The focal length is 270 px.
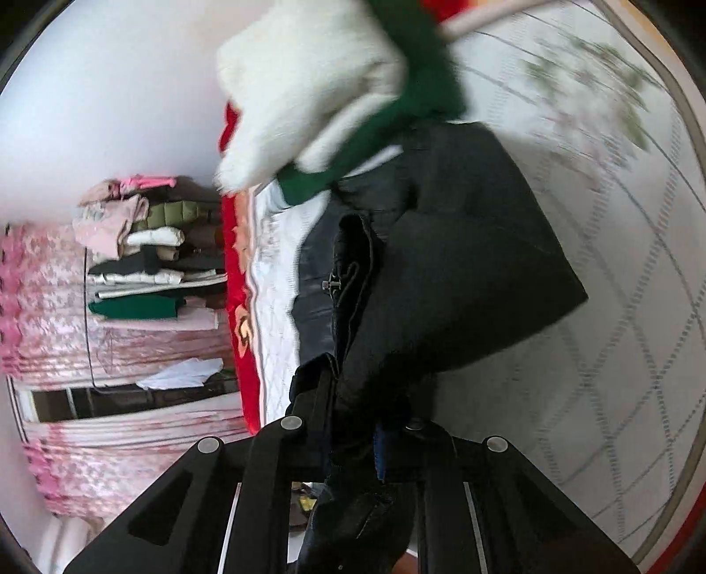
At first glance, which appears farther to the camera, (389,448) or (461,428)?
(461,428)

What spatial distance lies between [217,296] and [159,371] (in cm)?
90.9

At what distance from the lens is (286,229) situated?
18.61 inches

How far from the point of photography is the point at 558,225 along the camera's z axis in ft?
0.43

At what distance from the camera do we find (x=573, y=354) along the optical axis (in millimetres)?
125

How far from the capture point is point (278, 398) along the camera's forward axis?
55.9 centimetres

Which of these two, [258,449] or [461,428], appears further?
[461,428]

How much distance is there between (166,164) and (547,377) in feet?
5.12

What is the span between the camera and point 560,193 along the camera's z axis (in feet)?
0.41

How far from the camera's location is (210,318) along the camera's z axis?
1.59 m

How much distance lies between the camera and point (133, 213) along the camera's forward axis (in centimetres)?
123.7

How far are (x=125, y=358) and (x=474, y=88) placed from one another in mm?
2476

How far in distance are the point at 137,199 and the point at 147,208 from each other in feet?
0.34

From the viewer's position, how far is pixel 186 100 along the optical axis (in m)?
0.67

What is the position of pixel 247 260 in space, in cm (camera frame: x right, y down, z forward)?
(-27.2, -10.9, 68.3)

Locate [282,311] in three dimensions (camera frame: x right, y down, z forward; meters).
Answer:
(-0.127, 0.019, 0.504)

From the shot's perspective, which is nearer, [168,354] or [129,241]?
[129,241]
